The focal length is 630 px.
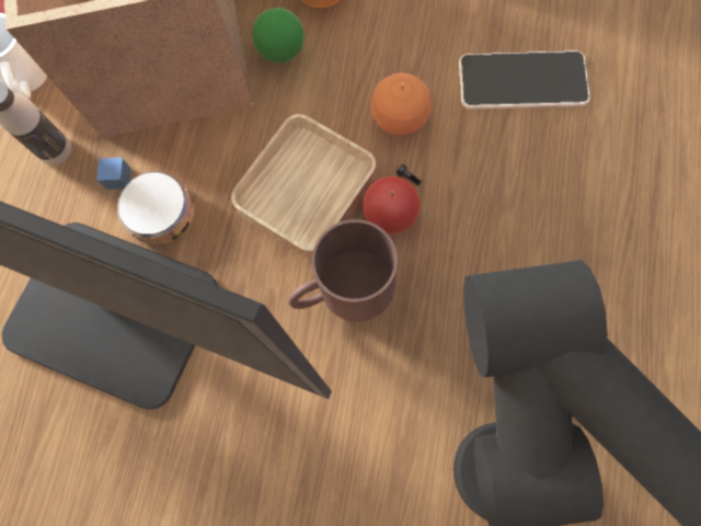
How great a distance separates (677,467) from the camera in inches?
17.69

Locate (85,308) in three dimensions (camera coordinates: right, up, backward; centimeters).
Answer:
(-31.0, -5.3, -74.1)

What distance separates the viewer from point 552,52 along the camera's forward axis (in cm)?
81.5

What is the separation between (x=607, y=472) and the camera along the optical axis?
2.218ft

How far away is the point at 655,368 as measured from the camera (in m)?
0.705

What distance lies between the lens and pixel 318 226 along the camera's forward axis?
766 millimetres

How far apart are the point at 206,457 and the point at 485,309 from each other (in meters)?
0.402

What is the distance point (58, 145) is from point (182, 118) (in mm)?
154

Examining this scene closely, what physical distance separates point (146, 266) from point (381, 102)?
55.9 centimetres

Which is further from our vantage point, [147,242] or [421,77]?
[421,77]

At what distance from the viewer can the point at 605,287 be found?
73.3 cm

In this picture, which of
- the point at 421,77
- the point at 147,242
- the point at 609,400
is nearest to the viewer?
the point at 609,400

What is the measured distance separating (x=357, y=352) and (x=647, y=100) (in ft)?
1.594

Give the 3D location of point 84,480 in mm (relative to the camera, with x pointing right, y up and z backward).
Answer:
(-293, -240, -696)

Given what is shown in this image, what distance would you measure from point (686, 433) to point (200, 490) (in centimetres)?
48.3

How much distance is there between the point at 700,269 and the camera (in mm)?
735

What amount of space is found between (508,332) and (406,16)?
557 millimetres

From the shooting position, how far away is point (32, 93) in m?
0.838

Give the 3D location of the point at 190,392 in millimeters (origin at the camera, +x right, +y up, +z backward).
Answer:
(-183, -148, -718)

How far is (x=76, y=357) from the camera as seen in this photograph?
0.725 m

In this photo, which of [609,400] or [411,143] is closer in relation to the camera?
[609,400]

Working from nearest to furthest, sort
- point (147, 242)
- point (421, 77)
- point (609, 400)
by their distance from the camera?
point (609, 400) → point (147, 242) → point (421, 77)
